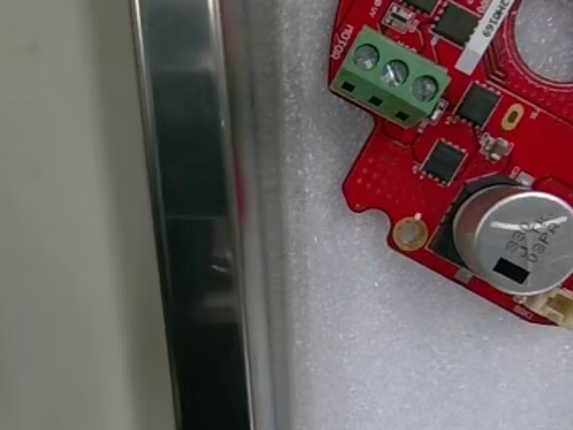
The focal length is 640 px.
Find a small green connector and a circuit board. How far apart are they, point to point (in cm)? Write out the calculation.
Small green connector: pixel (375, 71), depth ≈ 9.8 cm
Circuit board: pixel (464, 154), depth ≈ 10.7 cm
Difference in the image plane ≈ 2.1 cm
Depth difference = 10.7 − 9.8 = 0.9 cm
Straight-line distance = √(difference in the image plane² + depth difference²) = √(2.1² + 0.9²) = 2.3 cm
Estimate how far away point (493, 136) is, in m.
0.11
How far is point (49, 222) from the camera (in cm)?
11.7
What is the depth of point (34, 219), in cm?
11.7
